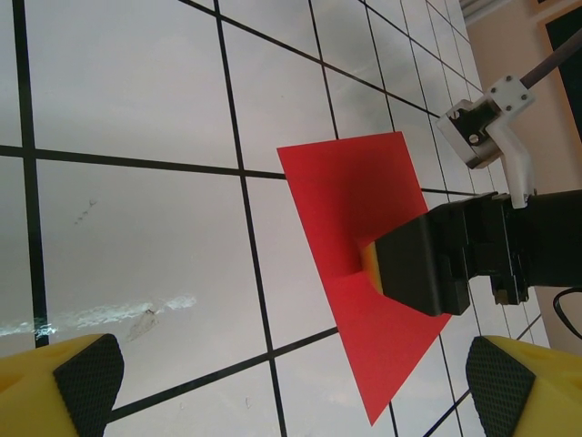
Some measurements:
Q: gripper has to go right for the red paper @ 355,186? Yes or no?
A: yes
Q: Does the TCP fall short of the red paper @ 355,186 after 40 centimeters along its heading? Yes or no?
A: no
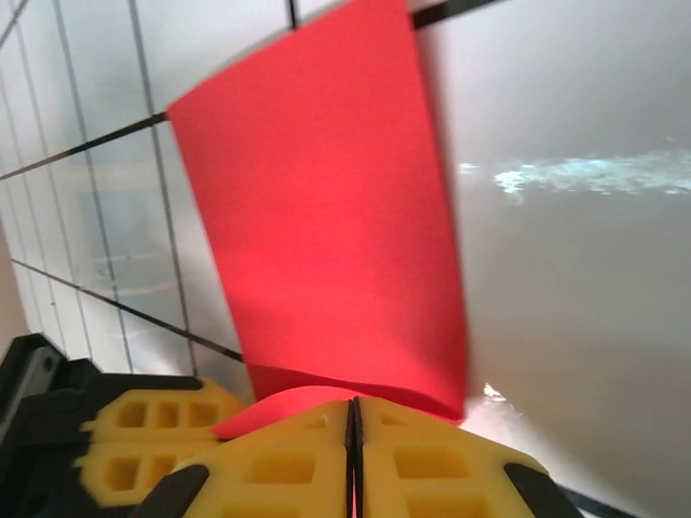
Q: gripper has to go right for the red paper @ 308,146? Yes or no?
A: no
Q: Does the TCP fall short of the red paper @ 308,146 after 2 centimeters along its heading? Yes or no?
A: yes
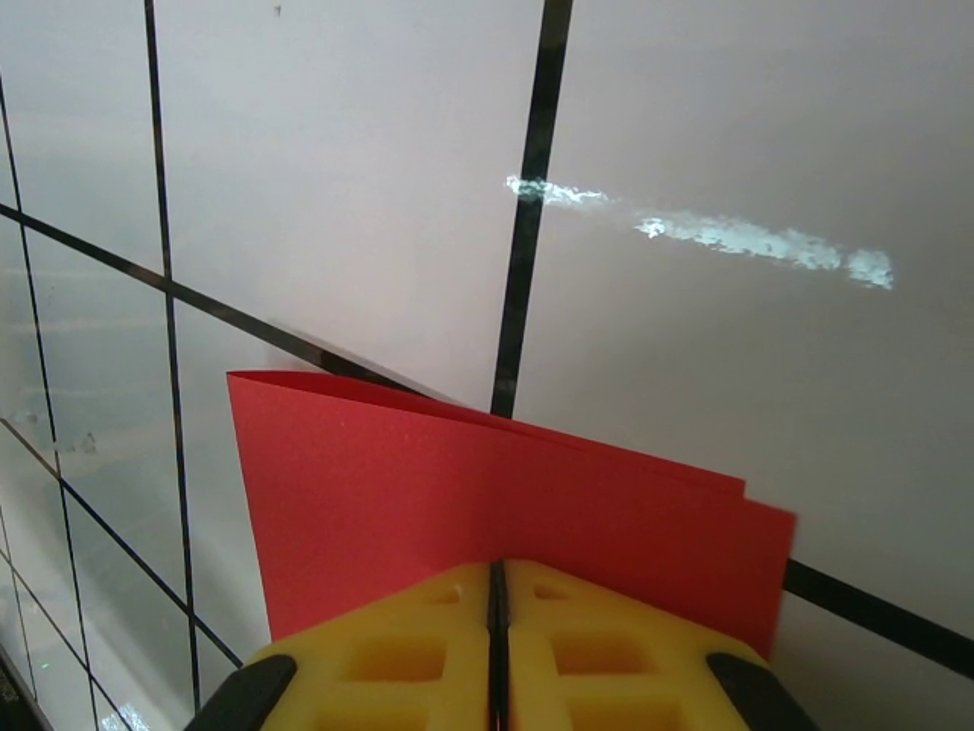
Q: gripper has to go right for the red paper @ 373,495? Yes or no?
A: no
Q: Does the TCP fall short of the red paper @ 373,495 after 3 centimeters along its heading? Yes or no?
A: no
